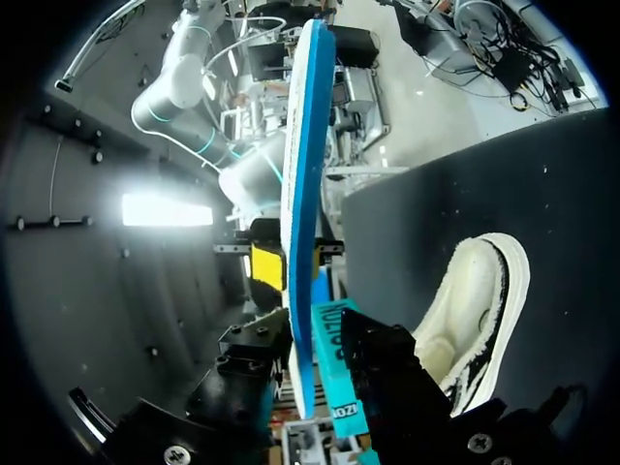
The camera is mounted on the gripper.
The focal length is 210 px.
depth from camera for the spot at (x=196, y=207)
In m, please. 2.656 metres
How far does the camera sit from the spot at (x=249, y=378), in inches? 2.4 inches
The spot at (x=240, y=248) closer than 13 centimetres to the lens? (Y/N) N
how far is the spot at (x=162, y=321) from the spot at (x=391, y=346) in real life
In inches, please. 139.4 inches
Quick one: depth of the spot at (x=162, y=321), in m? 2.328 metres
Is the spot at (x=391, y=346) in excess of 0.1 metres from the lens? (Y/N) N
